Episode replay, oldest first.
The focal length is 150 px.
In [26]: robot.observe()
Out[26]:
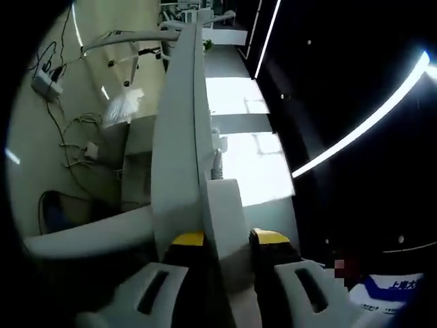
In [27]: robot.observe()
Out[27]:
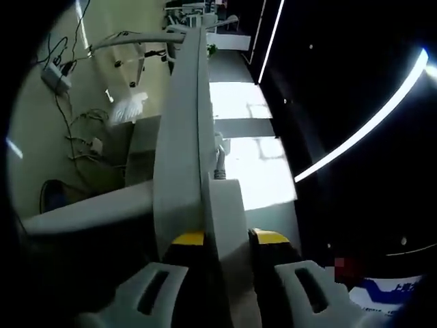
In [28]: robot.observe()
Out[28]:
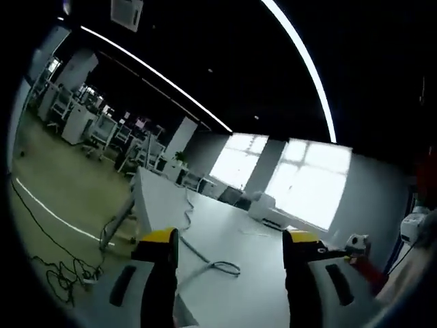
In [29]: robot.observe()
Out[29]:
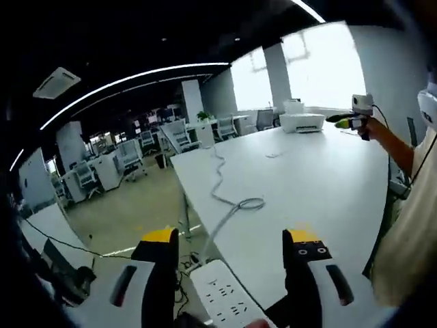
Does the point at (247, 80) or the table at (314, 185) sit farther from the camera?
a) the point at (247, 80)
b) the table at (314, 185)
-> a
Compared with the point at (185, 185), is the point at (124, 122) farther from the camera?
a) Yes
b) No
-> a
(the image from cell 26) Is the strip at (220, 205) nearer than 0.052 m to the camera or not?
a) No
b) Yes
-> a
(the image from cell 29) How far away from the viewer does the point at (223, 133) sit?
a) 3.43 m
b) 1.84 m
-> a
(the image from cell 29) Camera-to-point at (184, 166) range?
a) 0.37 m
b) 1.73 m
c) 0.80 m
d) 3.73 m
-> c
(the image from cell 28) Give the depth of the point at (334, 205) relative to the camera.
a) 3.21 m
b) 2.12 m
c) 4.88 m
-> b
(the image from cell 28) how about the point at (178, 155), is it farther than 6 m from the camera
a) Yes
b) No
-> b
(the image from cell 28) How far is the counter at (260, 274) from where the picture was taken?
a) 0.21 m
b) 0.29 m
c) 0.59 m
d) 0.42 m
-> b
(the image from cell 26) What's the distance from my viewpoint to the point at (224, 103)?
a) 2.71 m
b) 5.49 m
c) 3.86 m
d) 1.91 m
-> c
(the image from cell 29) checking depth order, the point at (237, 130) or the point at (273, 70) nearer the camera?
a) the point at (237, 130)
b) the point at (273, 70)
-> b
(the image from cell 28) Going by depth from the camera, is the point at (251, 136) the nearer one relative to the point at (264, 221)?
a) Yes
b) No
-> b
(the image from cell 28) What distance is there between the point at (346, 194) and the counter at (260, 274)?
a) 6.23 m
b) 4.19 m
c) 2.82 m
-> c
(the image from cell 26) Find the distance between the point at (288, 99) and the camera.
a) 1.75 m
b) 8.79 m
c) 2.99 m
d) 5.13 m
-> c
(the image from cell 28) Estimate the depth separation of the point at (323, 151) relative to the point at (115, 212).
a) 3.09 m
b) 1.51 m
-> b
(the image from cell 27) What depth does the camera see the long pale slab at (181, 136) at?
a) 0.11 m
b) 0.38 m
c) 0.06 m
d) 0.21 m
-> d
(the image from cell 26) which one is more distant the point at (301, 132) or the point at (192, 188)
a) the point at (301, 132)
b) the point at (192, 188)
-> a
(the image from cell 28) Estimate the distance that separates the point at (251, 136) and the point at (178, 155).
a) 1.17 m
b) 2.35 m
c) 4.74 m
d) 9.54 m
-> b
